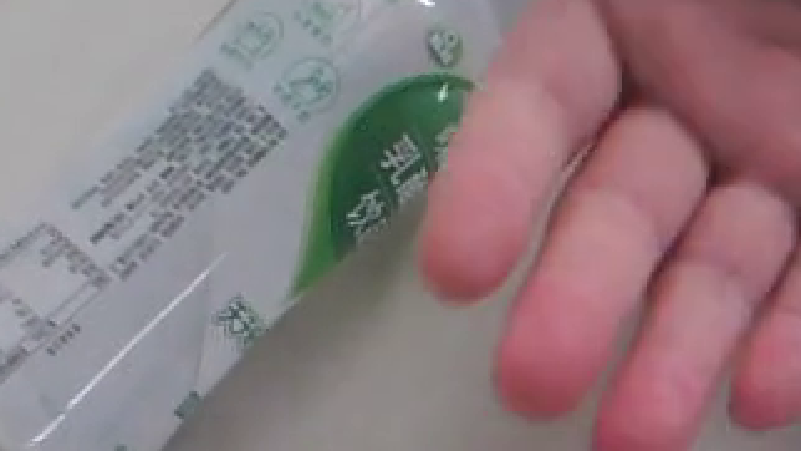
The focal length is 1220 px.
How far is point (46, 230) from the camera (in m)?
0.258
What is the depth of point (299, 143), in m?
0.268
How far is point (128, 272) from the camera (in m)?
0.258
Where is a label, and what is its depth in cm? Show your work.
Pixel: (292, 140)
Opposite edges: (137, 118), (303, 287)
Size in the image = √((303 − 137)² + (287 − 118)²) = 237 px
Actual size ≈ 5.1 cm
Distance from the camera = focal length × actual size ÷ size in the image = 1220 × 5.1 ÷ 237 = 26.3 cm
